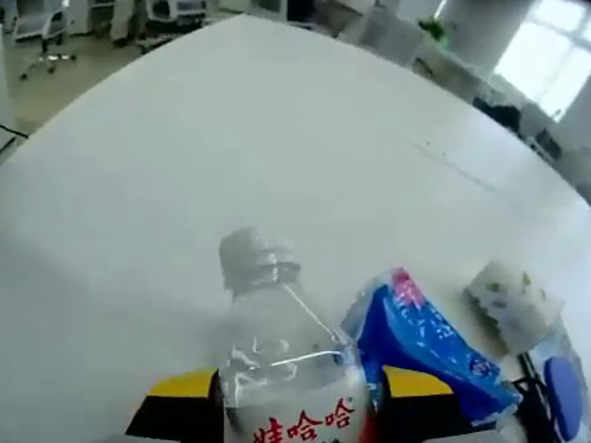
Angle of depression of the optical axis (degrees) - 46°
